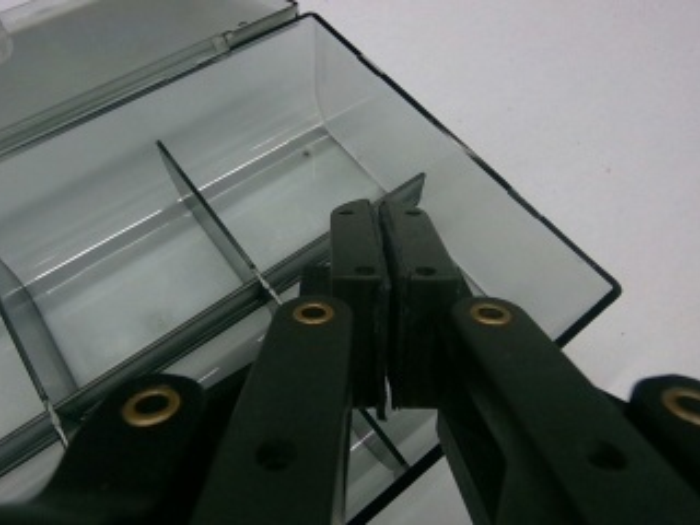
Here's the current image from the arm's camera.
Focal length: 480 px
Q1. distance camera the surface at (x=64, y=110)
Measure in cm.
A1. 13.0 cm.

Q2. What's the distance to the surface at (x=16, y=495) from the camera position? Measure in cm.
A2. 12.0 cm.

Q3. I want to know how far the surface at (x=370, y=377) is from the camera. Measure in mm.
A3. 86 mm.

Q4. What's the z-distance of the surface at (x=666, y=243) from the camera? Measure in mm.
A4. 169 mm.

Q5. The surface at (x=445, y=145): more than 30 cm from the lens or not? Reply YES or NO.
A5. NO.

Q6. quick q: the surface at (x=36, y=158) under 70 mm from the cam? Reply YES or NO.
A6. NO.

